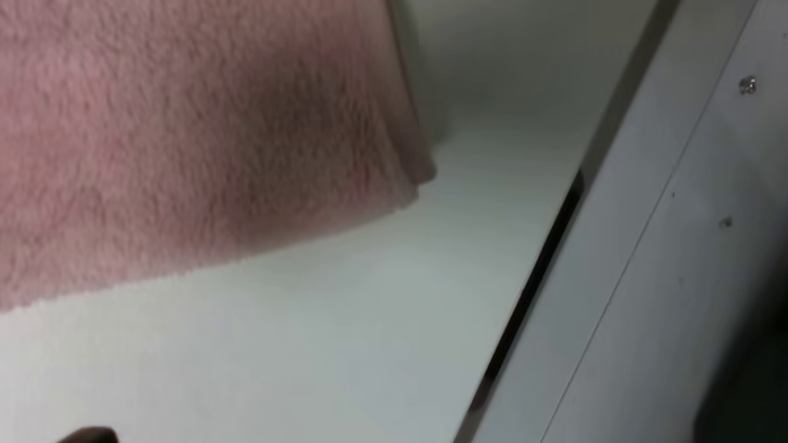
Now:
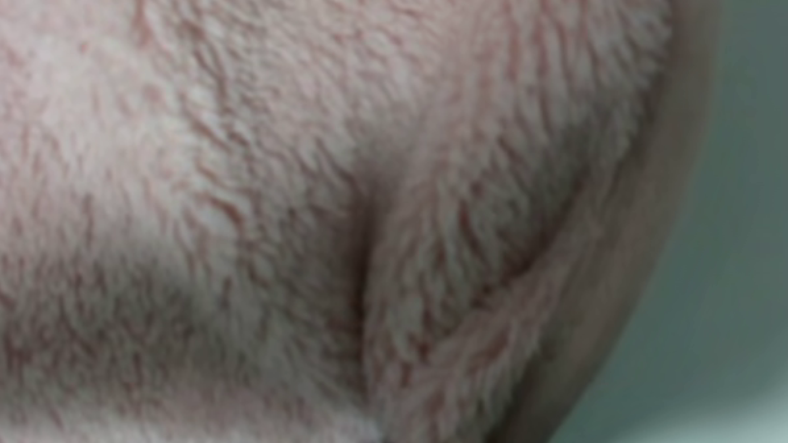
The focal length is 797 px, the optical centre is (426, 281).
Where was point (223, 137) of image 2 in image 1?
out of view
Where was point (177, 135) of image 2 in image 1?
out of view
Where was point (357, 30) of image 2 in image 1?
out of view
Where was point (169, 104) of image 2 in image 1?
out of view
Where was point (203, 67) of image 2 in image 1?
out of view
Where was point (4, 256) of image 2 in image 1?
out of view
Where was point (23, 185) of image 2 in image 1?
out of view
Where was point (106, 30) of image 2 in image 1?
out of view
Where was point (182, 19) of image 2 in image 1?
out of view
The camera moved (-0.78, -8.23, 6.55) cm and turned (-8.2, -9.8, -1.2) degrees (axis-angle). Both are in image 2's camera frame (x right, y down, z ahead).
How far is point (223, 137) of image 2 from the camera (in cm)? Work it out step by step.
Same point in image 1: out of view, so can't triangulate
Depth by eye ~ 10.1 cm
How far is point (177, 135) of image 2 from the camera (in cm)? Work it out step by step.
Same point in image 1: out of view, so can't triangulate
Depth by eye ~ 10.1 cm
